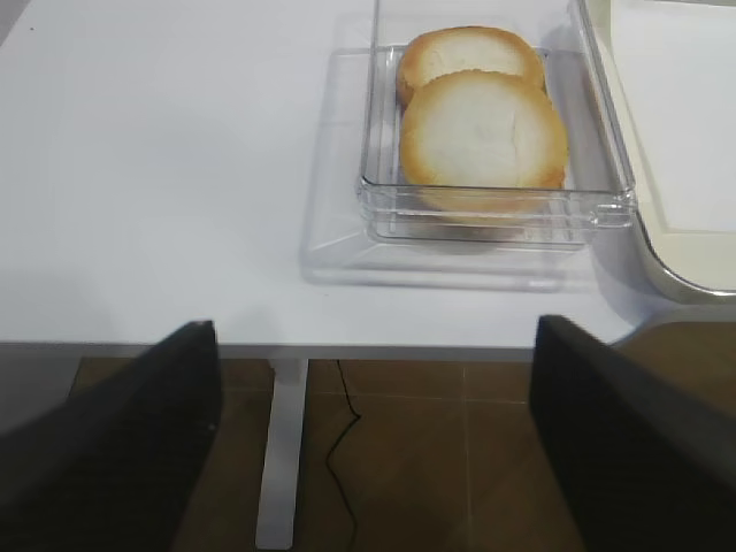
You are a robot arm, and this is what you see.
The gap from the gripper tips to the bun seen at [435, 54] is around 30.8 centimetres.
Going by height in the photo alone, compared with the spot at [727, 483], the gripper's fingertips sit higher.
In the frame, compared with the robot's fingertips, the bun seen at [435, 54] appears higher.
